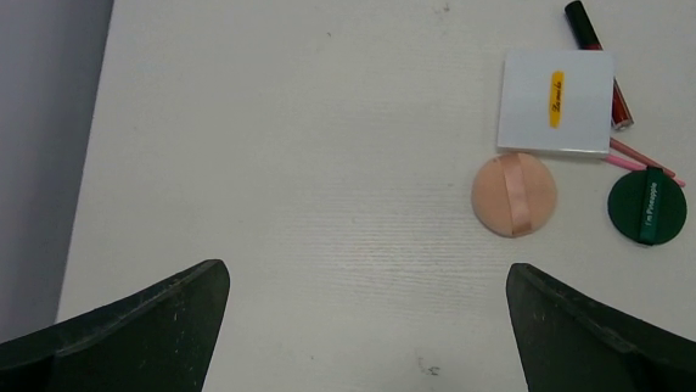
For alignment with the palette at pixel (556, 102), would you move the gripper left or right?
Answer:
Confirmed: right.
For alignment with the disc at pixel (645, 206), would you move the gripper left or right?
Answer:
Confirmed: right.
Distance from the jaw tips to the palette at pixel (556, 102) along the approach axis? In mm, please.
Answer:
About 191 mm along the axis.
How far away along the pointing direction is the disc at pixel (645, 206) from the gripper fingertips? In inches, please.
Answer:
5.0 in or so.
